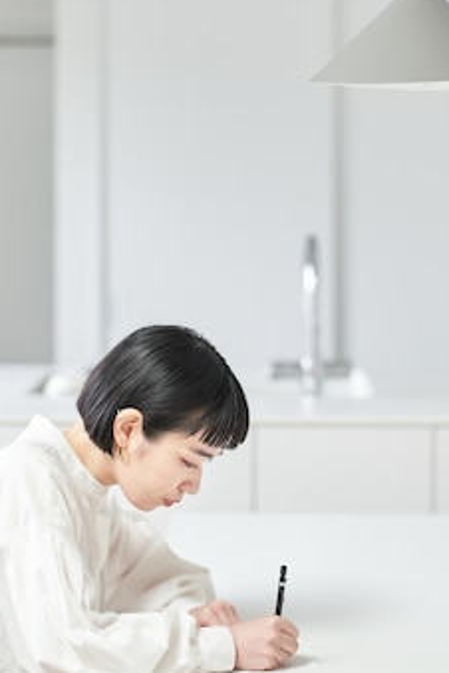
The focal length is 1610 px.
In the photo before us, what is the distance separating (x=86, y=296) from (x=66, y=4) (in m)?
0.97

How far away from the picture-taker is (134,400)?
201 cm

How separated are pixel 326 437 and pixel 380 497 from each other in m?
0.20

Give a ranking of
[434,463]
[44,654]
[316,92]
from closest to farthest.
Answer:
[44,654] → [434,463] → [316,92]

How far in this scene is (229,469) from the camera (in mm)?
3923

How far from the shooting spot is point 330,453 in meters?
3.93

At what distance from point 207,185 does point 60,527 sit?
11.6ft

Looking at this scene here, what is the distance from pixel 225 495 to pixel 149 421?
1942 millimetres

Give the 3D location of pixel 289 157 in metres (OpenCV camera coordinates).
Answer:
(0.22, -0.60, 5.37)

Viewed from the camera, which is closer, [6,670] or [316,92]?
[6,670]

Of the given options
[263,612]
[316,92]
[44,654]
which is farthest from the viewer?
[316,92]

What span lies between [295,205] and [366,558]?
281 cm

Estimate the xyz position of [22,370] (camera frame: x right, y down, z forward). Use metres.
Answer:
(-0.59, 0.10, 4.69)

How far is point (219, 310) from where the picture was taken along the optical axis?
541 cm

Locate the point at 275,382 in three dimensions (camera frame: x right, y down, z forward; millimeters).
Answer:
(141, 127, 4467)

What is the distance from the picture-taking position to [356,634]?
2.23m

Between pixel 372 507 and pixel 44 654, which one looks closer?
pixel 44 654

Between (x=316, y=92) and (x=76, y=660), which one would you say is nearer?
(x=76, y=660)

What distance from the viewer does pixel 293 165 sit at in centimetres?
536

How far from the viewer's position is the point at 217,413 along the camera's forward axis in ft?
6.60

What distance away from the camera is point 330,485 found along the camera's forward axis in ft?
12.9

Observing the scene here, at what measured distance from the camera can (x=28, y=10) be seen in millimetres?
5886

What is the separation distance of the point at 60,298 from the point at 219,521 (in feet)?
8.18
